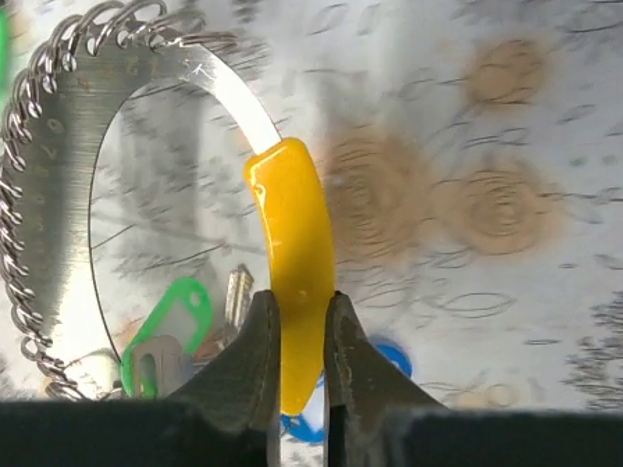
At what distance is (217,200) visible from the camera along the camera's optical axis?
19.6 centimetres

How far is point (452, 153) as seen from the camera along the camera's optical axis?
0.16m

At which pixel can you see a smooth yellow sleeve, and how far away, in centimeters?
(292, 209), 13.3 centimeters

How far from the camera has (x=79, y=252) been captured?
148 millimetres

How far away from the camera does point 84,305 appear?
6.04 inches

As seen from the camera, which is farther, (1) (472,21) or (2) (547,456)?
(1) (472,21)

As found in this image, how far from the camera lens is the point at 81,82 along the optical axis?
131 millimetres

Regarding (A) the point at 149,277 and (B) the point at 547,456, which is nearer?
(B) the point at 547,456

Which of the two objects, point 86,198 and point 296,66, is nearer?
point 86,198

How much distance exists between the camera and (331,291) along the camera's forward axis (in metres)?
0.14

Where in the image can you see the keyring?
(53, 198)

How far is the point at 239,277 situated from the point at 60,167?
8.0cm

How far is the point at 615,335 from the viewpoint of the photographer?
0.523 ft

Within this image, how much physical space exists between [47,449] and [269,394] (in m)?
0.06

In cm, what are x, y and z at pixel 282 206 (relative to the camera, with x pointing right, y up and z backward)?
(-0.7, 0.7, -13.3)

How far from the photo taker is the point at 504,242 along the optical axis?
16.4 cm

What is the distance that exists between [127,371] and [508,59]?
142mm

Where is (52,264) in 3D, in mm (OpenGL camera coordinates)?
(-72, -9, -149)

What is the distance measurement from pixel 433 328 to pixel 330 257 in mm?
59
